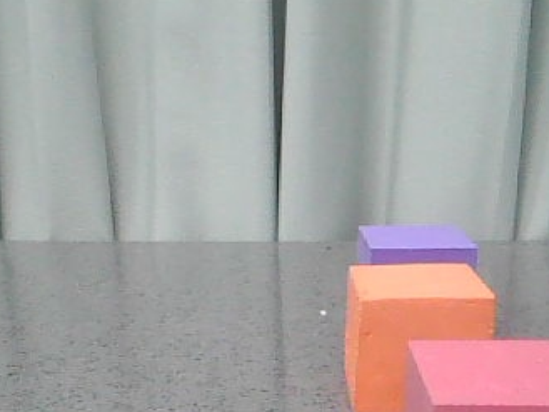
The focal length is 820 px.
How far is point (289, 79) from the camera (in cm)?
68.8
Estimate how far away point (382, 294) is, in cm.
37.7
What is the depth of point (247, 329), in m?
0.511
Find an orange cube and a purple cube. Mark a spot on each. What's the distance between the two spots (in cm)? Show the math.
Orange cube: pixel (399, 304), depth ≈ 37.0 cm
Purple cube: pixel (381, 242), depth ≈ 47.3 cm
Offset in the image plane ≈ 3.9 cm
Depth offset = 47.3 − 37.0 = 10.3 cm
Straight-line distance = √(offset in the image plane² + depth offset²) = √(3.9² + 10.3²) = 11.0 cm
